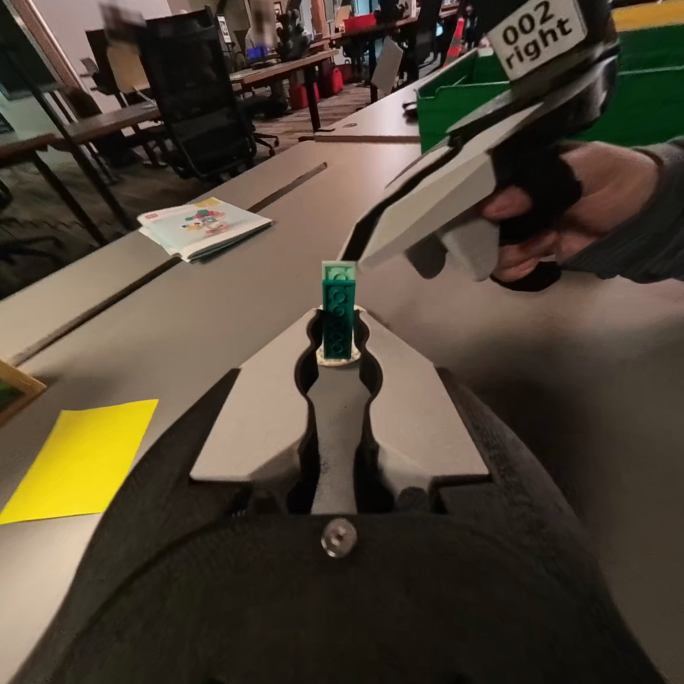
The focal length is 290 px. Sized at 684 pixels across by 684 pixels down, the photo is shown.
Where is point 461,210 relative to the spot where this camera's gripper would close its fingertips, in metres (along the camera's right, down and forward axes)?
(0.049, -0.039, -0.033)

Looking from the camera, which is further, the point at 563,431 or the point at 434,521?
the point at 563,431

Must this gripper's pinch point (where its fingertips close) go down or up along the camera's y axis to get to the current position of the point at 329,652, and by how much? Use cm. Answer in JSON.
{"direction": "down", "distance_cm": 5.7}

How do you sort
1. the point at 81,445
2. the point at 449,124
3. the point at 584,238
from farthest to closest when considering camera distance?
the point at 449,124
the point at 81,445
the point at 584,238

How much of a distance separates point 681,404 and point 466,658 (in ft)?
0.706

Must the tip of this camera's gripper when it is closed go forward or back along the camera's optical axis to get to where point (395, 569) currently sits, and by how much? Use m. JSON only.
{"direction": "back", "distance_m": 0.106}

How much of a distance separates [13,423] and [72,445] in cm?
7.4

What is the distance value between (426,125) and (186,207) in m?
0.375

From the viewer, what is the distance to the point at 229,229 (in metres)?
0.389

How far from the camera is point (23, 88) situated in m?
1.258

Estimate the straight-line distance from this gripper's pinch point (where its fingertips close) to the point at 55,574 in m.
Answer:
0.209

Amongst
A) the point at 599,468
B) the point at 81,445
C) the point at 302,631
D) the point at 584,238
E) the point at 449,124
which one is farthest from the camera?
the point at 449,124

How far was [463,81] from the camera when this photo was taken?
458 millimetres

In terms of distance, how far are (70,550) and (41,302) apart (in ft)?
1.094

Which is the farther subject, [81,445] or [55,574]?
[81,445]

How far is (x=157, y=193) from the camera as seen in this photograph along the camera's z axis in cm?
285.3

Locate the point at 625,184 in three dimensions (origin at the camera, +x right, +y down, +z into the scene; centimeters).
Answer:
(13.9, -7.7, 14.1)

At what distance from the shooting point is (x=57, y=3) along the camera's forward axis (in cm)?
410.7

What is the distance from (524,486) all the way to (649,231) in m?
0.182

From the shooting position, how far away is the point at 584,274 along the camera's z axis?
0.797 feet

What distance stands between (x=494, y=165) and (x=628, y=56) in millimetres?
509

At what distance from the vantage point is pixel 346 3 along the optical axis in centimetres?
451.5

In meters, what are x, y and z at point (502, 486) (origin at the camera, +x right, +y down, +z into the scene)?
(0.035, 0.031, 0.062)

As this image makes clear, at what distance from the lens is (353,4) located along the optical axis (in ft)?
15.783

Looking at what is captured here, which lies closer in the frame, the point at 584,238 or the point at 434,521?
the point at 434,521

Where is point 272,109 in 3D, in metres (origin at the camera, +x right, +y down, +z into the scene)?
(-1.079, -3.613, 4.467)

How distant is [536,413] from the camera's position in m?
0.172
